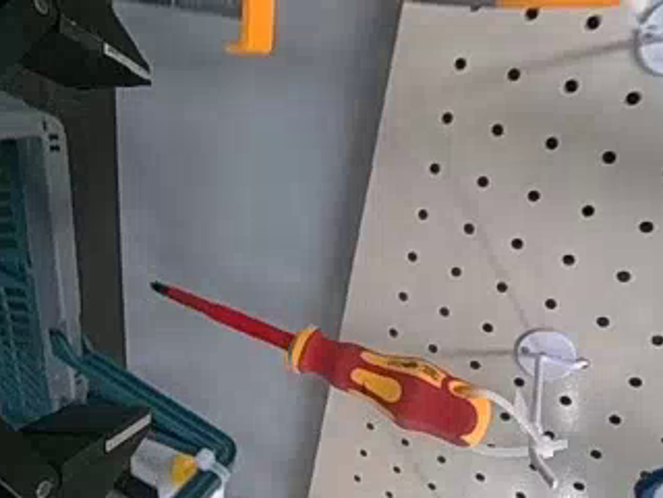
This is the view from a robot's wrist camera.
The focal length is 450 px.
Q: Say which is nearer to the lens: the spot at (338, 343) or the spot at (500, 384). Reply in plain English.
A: Pretty sure it's the spot at (338, 343).
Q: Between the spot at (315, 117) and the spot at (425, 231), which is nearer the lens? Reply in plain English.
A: Looks like the spot at (425, 231).
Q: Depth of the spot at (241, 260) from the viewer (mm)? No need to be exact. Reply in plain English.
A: That's 395 millimetres.
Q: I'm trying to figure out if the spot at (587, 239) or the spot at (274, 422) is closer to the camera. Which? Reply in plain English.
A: The spot at (587, 239) is the nearer one.
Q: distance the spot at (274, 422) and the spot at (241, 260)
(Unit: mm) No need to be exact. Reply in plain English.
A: Just about 167 millimetres.
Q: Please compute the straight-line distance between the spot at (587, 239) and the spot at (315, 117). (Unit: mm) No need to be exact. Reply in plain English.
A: I get 195 millimetres.
